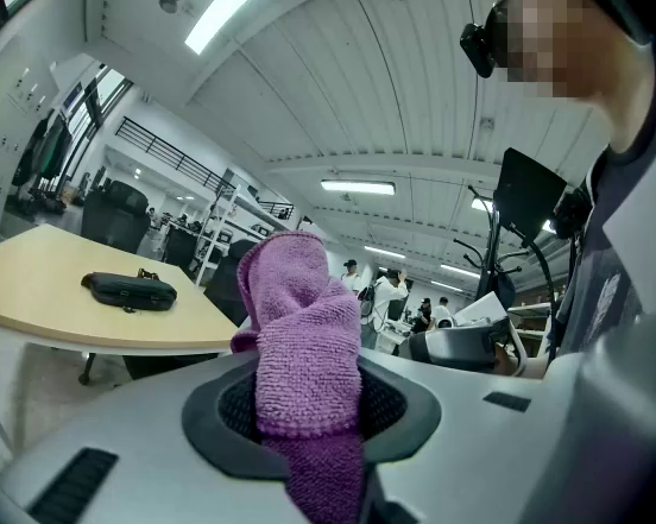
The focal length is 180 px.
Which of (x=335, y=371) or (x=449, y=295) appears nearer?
(x=335, y=371)

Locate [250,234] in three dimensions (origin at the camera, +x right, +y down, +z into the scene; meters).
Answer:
(-1.451, -0.517, 3.156)

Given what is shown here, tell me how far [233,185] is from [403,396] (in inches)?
284.51

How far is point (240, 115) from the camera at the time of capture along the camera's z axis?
6.590 ft

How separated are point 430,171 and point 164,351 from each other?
2618 millimetres

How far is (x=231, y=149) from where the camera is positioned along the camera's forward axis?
2531 millimetres

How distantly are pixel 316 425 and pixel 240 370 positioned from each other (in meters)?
0.044

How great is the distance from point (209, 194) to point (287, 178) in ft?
14.818

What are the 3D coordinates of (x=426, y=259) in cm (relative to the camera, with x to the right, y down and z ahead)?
(264.1, -6.1, 461.3)

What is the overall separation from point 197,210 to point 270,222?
458.7 cm

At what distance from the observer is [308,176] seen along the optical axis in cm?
320.0

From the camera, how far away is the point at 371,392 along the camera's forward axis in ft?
0.255

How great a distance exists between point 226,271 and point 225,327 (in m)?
0.537

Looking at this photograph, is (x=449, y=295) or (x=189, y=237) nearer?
(x=189, y=237)

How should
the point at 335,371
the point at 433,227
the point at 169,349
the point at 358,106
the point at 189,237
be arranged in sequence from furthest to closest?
the point at 433,227
the point at 189,237
the point at 358,106
the point at 169,349
the point at 335,371

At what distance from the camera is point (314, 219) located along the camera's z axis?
15.248 feet

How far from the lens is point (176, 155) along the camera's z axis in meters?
4.474

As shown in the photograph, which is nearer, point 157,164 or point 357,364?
point 357,364

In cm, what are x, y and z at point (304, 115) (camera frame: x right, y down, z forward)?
(-24.5, -180.2, 184.0)

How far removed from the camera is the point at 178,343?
39.3 cm

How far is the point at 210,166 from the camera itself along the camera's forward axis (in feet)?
18.340

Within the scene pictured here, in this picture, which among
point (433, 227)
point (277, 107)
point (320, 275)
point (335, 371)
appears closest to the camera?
point (335, 371)

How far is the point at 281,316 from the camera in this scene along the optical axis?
0.285 ft
